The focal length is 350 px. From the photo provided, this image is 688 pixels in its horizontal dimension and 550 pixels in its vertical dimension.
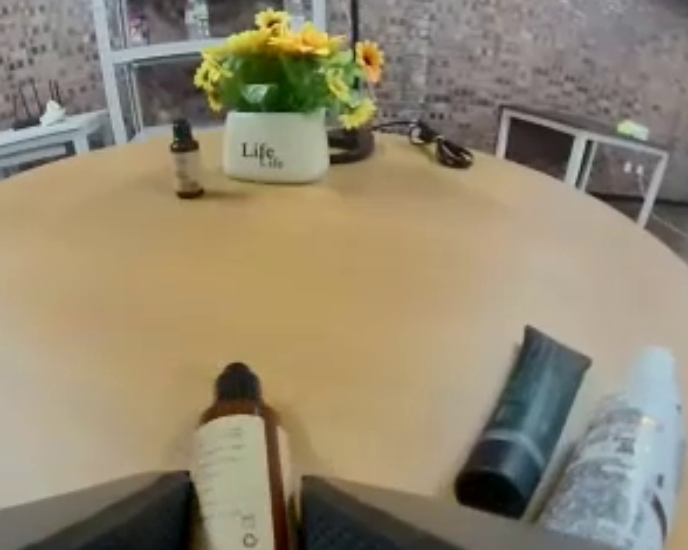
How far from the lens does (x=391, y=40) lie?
216.3 cm

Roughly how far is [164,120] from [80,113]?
546 mm

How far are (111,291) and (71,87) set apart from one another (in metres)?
2.38

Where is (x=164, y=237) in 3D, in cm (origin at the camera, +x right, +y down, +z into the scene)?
(-14.7, -3.4, 26.6)

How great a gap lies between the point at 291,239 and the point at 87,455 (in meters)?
0.21

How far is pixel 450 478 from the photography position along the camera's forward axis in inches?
4.73

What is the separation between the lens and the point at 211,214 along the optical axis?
313 mm

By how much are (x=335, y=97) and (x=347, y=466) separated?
0.33m

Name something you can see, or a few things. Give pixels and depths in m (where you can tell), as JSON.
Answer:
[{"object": "white bottle", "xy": [616, 455]}, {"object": "small amber bottle", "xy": [239, 511], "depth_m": 0.083}, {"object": "dark tube", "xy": [527, 417], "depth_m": 0.118}]

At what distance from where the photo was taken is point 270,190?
0.38 meters

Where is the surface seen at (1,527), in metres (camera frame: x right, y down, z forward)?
(-0.070, 0.056, 0.041)

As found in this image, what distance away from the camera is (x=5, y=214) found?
30.9 centimetres

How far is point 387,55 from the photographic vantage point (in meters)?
2.20

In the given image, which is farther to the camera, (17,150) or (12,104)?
(12,104)

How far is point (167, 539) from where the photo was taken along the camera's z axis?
7.4 cm

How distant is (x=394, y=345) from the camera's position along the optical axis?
18.0cm

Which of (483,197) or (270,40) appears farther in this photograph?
(483,197)

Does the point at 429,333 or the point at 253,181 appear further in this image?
the point at 253,181
